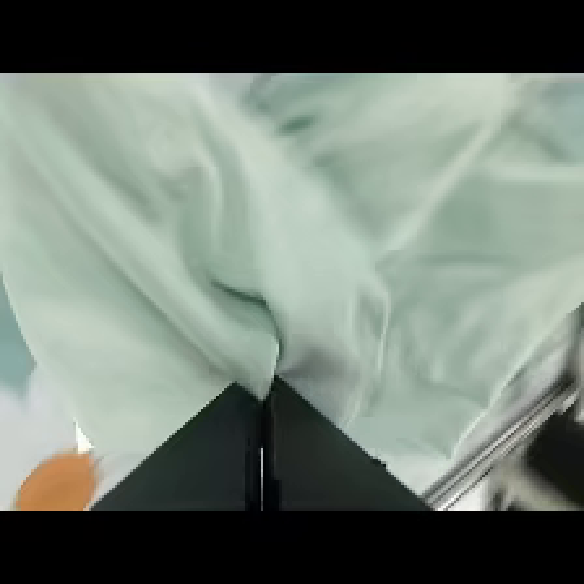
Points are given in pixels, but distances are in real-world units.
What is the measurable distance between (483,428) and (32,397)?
1.508ft

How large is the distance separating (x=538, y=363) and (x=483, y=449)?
0.12m

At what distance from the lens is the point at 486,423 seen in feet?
1.96

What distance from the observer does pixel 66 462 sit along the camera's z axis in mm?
279

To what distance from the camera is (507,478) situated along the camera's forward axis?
0.66 meters

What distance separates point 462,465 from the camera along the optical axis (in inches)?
22.94

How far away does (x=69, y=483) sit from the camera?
282mm

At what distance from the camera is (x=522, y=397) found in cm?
64.7

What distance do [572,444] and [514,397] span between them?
0.412 ft

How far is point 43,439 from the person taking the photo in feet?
0.88

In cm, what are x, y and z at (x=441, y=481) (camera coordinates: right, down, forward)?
(15.2, 16.1, 56.1)

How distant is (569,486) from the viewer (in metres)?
0.66

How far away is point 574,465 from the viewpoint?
67.2 cm

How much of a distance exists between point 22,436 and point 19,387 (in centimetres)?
2.3

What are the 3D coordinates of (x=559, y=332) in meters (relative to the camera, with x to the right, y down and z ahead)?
(0.306, 0.032, 0.667)

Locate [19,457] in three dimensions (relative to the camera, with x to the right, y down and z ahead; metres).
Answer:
(-0.106, 0.065, 0.263)
